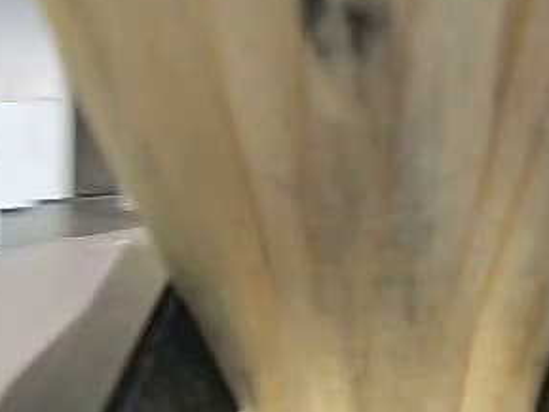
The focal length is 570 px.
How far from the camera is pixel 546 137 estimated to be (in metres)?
0.05

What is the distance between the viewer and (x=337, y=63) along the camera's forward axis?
48 millimetres

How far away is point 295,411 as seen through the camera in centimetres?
7.4

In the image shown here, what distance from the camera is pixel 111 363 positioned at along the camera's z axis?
61mm

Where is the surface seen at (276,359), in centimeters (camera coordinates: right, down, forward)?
(0.0, 1.8, 6.8)

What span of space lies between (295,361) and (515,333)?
2.5cm

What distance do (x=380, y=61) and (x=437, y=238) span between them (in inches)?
0.72

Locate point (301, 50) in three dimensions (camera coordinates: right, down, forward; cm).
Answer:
(0.2, -1.3, 4.8)

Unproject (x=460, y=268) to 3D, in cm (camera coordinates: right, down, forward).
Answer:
(1.9, 0.6, 5.6)

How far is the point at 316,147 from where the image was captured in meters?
0.05

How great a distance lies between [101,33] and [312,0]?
0.02 m

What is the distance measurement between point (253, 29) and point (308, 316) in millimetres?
31

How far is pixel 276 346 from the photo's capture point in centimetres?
6.7

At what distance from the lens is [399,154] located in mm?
51

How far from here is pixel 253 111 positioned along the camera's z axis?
52 millimetres

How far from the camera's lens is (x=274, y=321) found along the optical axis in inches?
2.53
